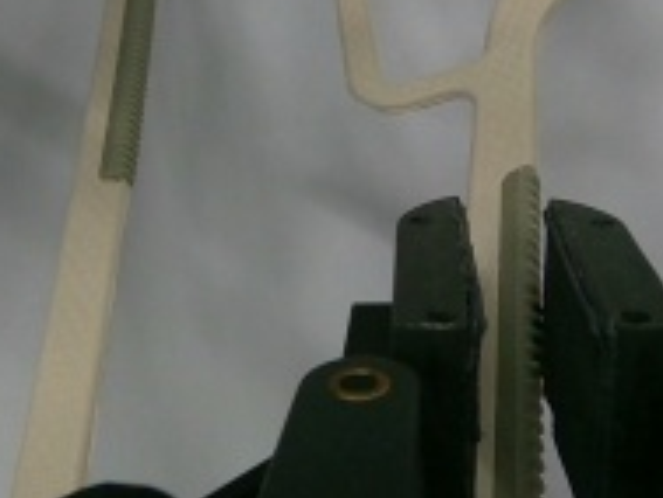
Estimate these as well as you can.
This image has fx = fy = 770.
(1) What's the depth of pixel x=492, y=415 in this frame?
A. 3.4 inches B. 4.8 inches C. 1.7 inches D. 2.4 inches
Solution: A. 3.4 inches
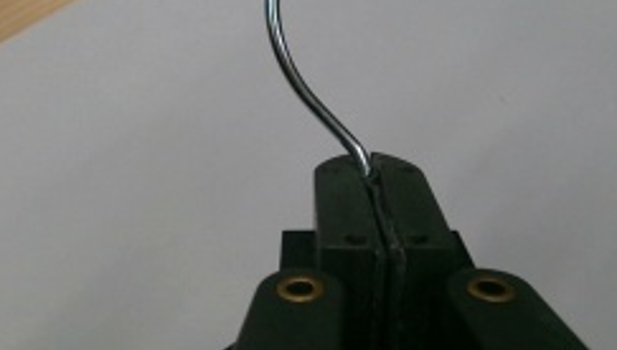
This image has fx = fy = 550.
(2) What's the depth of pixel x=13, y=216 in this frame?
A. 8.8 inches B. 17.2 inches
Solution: A. 8.8 inches
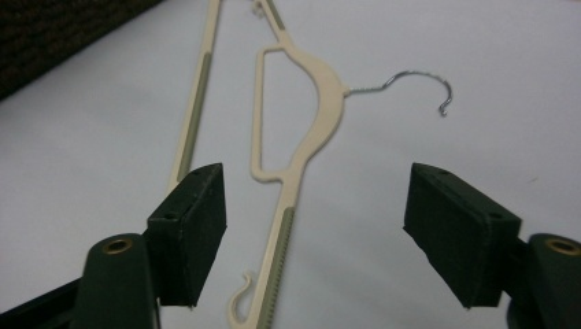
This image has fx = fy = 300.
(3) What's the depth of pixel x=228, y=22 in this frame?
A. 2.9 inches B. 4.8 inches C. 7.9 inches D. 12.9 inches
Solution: D. 12.9 inches
